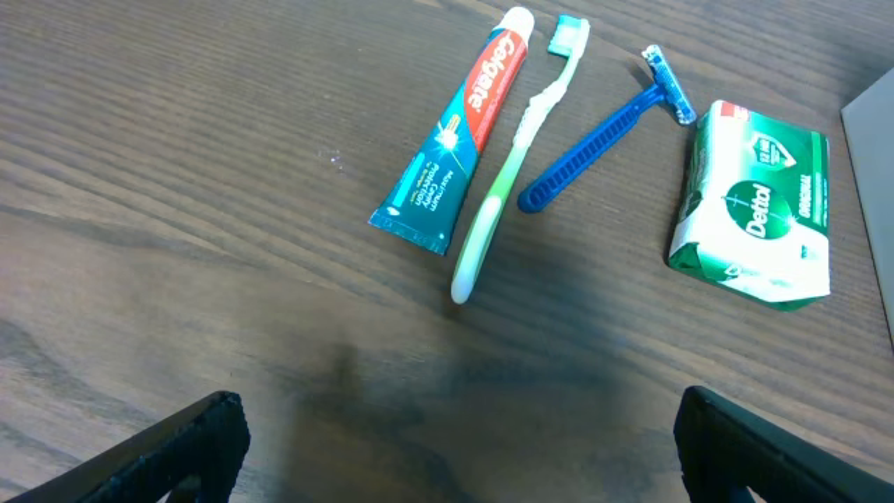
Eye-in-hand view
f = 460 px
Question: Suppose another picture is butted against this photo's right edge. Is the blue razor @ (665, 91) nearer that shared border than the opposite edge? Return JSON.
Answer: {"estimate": "yes"}

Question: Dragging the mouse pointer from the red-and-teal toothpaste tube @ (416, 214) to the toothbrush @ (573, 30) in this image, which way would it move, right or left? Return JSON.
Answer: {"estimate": "right"}

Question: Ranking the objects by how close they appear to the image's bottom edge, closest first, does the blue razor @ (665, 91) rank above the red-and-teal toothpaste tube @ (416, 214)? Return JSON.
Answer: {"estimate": "no"}

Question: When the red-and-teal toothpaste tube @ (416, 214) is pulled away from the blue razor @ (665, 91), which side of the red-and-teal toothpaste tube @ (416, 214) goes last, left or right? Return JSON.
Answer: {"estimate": "right"}

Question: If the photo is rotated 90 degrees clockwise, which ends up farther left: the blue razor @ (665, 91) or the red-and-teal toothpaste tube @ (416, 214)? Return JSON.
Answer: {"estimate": "the red-and-teal toothpaste tube"}

